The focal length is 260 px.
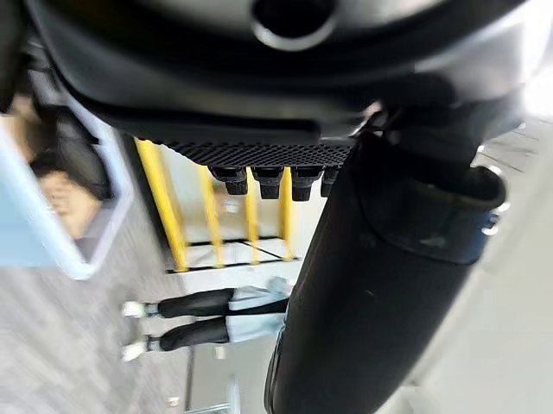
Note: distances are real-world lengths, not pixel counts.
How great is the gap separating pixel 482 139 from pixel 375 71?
0.027 metres

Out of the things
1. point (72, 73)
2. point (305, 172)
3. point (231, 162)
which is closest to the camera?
point (72, 73)

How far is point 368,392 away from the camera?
76 mm

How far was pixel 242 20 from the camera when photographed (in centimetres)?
4.0

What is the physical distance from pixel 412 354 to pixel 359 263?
3.0 cm

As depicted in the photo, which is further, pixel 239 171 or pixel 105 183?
pixel 105 183

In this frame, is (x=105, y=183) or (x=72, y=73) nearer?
(x=72, y=73)

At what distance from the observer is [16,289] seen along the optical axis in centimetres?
86.2

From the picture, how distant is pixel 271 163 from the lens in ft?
0.339

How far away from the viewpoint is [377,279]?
0.203 feet

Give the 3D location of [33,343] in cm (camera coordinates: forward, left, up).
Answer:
(91.2, 92.7, -44.7)

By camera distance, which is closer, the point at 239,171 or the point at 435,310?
the point at 435,310

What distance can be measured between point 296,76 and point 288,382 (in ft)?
0.294

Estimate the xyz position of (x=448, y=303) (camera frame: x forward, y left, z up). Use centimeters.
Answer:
(6.4, -3.8, -2.0)

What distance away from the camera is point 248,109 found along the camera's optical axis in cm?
5.2

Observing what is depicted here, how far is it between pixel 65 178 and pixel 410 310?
71.8 cm

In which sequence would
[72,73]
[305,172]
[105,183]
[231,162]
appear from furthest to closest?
[105,183] > [305,172] > [231,162] > [72,73]

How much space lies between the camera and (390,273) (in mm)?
61

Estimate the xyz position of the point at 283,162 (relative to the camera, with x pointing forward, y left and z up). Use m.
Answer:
(0.100, 0.003, 0.022)

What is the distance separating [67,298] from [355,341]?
1.469 metres

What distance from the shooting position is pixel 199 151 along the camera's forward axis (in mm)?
85

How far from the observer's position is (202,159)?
9.9 centimetres

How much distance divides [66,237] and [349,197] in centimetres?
59.0
